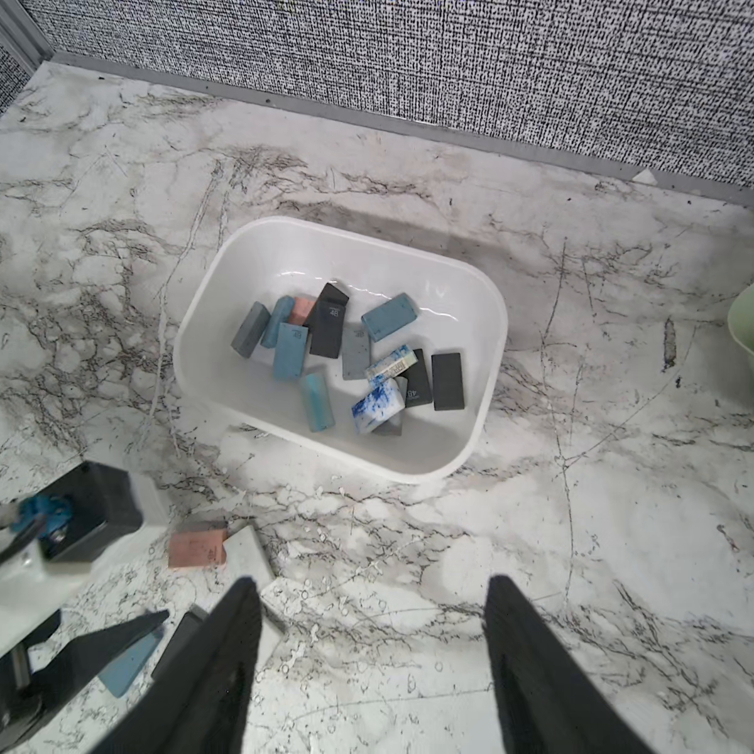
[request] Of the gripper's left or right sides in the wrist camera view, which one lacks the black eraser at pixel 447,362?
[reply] left
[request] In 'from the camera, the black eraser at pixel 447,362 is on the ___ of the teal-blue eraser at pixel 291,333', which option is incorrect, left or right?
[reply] left
